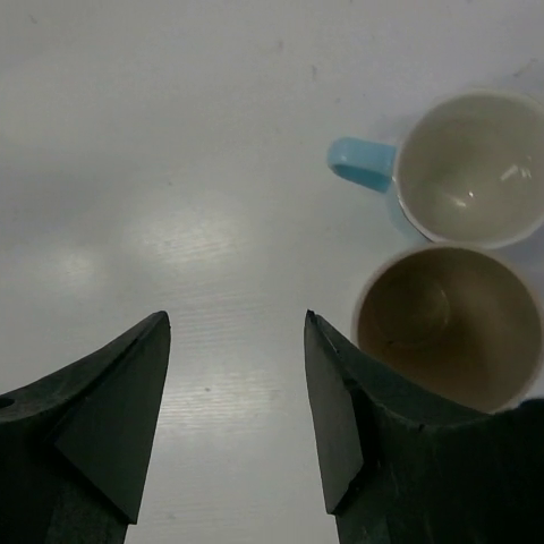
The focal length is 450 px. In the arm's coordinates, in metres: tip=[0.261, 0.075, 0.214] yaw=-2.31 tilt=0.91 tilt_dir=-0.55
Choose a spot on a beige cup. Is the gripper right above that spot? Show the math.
Beige cup: at (443, 314)
Going straight down, the gripper lands at: (306, 296)
Error right in the image ~ 0.101 m
Error up in the image ~ -0.012 m
Image right, in the arm's axes = (cos(yaw), sin(yaw)) = (cos(-2.31), sin(-2.31)) = (-0.674, -0.739)
Image up, in the arm's axes = (-sin(yaw), cos(yaw)) = (0.739, -0.674)
Move = error right * image right + error up * image up = 0.101 * (-0.674, -0.739) + (-0.012) * (0.739, -0.674) = (-0.077, -0.067) m
Goal = tip + move = (0.261, 0.075) + (-0.077, -0.067) = (0.184, 0.008) m
Length of the move = sqrt((-0.077)**2 + (-0.067)**2) = 0.102 m
Lined up (within 0.02 m)? 0.102 >= 0.02, so no
